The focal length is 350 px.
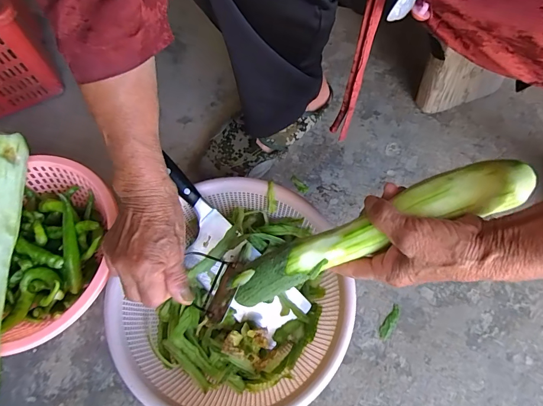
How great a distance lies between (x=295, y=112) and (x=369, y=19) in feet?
0.783

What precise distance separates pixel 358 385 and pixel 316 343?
0.078 metres

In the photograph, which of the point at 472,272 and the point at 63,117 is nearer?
the point at 472,272

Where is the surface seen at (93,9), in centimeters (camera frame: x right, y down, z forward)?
(-14.4, -15.7, 28.1)

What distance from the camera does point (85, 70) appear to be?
11.73 inches

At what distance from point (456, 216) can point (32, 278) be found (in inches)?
18.74

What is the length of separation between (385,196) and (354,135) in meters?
0.266

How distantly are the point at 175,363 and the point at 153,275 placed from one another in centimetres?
16.6

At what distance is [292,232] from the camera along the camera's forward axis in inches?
18.33

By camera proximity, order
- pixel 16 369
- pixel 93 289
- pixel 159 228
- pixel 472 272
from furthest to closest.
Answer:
pixel 16 369 → pixel 93 289 → pixel 159 228 → pixel 472 272

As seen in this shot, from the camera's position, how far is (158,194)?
0.336 metres

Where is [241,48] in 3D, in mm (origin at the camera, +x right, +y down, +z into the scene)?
(-26, -132, 300)

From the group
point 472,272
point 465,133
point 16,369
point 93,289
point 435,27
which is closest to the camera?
point 435,27

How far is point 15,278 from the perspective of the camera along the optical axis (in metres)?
0.435

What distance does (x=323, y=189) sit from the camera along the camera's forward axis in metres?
0.544

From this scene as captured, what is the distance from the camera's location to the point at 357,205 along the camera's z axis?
53.2 centimetres

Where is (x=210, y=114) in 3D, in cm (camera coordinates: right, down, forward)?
(-10.6, -15.3, 60.4)

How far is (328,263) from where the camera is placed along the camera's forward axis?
0.336 m

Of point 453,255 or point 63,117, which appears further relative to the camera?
point 63,117

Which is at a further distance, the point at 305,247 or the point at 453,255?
the point at 305,247

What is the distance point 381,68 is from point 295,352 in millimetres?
501

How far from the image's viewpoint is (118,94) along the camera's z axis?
0.306m

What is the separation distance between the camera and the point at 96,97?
308 mm
